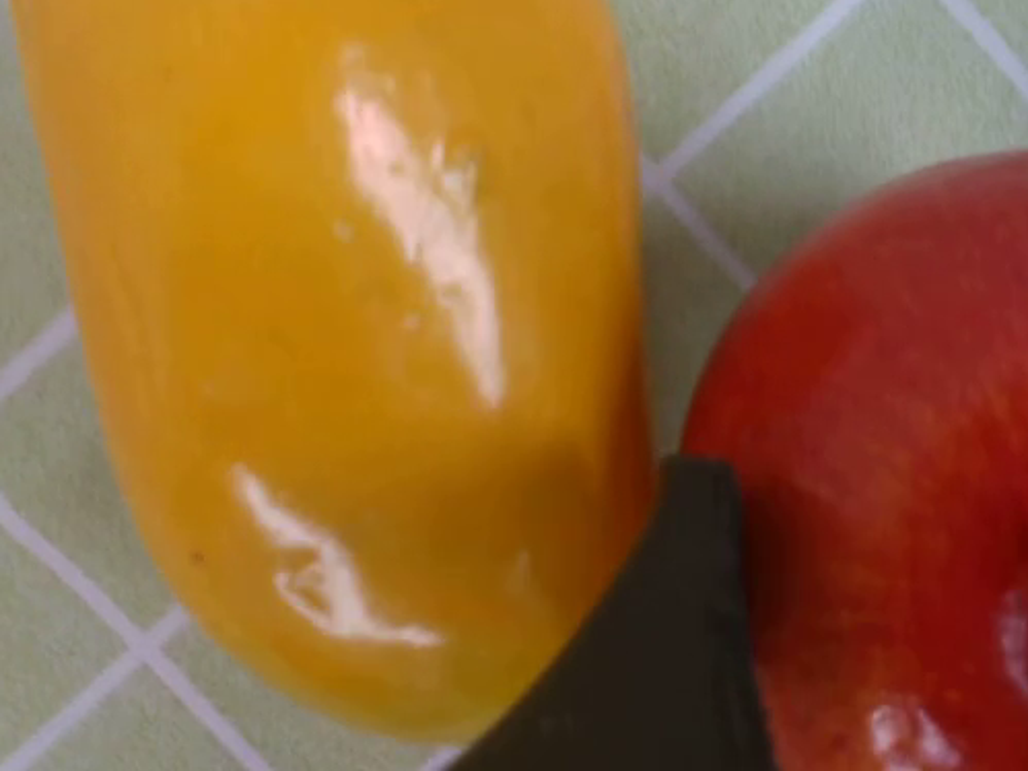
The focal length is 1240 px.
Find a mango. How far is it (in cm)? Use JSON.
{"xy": [340, 238], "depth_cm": 12.2}
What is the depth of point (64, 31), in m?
0.129
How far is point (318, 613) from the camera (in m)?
0.127
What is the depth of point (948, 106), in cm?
17.2
